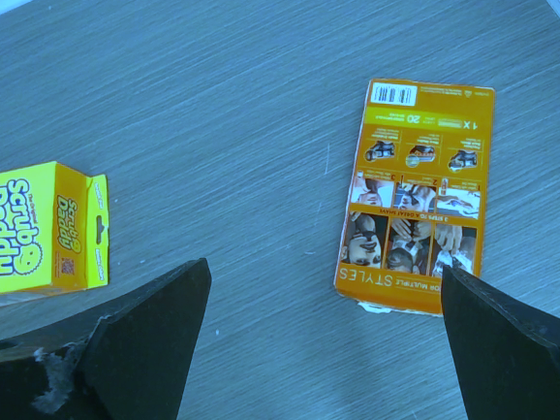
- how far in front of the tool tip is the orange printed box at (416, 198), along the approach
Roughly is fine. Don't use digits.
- Thirteen centimetres
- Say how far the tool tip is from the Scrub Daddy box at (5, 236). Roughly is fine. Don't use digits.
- Thirty-one centimetres
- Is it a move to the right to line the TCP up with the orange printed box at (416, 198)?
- Yes
